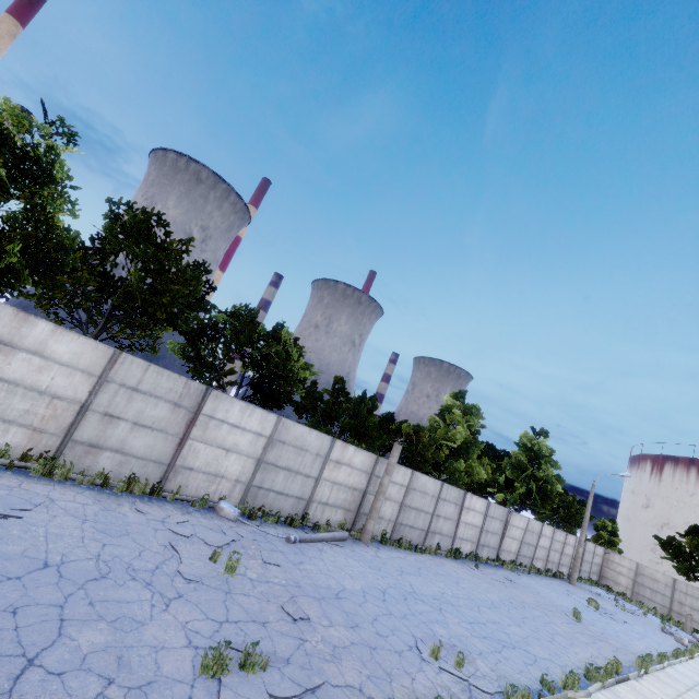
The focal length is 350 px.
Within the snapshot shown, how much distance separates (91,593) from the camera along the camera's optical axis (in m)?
5.88

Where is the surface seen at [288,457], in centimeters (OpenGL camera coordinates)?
(-250, -444, -1444)

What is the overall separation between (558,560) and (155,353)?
36.7 meters

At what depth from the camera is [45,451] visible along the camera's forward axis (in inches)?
383

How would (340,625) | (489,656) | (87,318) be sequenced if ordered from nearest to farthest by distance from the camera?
(340,625) < (489,656) < (87,318)

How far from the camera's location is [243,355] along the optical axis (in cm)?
1847

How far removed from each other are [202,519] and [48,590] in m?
5.52

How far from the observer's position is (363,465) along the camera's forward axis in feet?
55.4

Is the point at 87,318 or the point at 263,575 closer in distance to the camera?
the point at 263,575

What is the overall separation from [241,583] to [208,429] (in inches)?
221

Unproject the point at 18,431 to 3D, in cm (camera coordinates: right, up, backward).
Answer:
(-896, -223, -945)

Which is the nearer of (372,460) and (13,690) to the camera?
(13,690)

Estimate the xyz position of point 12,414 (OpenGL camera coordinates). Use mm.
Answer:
(-9023, -1740, -9359)

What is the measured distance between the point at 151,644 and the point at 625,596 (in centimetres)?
4654

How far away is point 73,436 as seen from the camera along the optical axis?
10164 millimetres

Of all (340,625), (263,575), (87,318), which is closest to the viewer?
(340,625)

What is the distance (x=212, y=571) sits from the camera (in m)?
8.09

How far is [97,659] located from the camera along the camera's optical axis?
15.6 feet

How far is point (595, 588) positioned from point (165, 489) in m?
40.0

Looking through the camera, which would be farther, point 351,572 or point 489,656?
point 351,572

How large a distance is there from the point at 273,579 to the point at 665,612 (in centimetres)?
4507

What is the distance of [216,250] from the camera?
7962 cm

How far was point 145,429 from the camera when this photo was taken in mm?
11266
